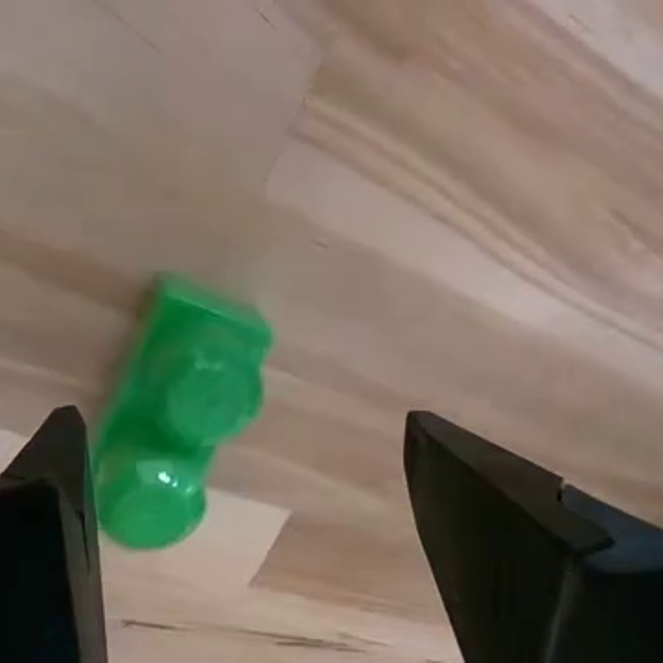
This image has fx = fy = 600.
> From the image, estimate how long the two-stud green block really is. Give it in inches. Digits only.
2.7
